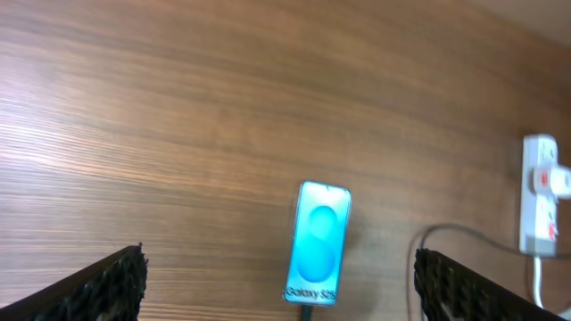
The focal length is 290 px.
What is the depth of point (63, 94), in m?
0.290
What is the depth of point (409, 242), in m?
0.413
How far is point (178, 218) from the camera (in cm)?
31.5
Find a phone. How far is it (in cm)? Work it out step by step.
Location: (324, 201)
Opposite edges: (308, 304), (327, 185)
Apparent size = √((327 - 308)² + (304 - 185)²) = 121 px
Actual size ≈ 14.6 cm
Distance = focal length × actual size / apparent size = 290 × 14.6 / 121 = 35.0 cm
